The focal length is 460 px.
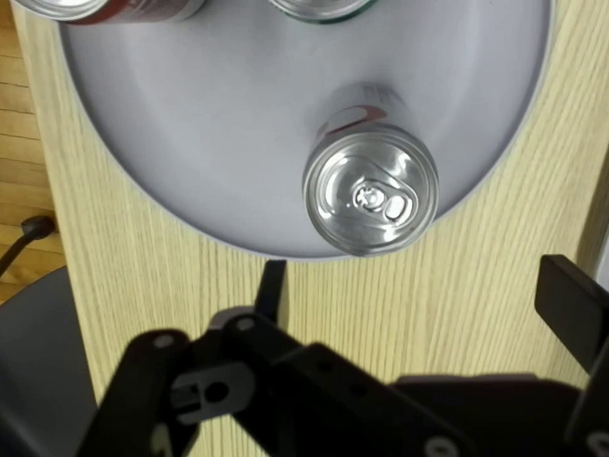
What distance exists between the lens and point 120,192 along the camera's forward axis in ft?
1.031

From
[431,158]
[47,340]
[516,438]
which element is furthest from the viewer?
[47,340]

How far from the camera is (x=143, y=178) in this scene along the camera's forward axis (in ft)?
0.965

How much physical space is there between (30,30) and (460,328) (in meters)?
0.336

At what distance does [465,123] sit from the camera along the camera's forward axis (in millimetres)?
267

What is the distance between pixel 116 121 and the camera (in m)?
0.283

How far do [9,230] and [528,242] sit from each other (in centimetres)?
126.7

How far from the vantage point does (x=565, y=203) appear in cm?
28.6

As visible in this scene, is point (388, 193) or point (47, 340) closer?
point (388, 193)

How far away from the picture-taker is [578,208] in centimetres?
28.7

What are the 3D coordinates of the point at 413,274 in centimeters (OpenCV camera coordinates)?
(7.6, 3.2, 31.9)

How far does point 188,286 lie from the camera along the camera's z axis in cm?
34.1

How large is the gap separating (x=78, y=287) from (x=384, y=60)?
0.269 metres

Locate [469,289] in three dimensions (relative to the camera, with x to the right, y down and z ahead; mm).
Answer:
(115, 42, 319)

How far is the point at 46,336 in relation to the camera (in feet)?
2.532

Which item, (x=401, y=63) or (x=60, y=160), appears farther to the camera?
(x=60, y=160)

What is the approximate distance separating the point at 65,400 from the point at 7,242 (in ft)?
1.925
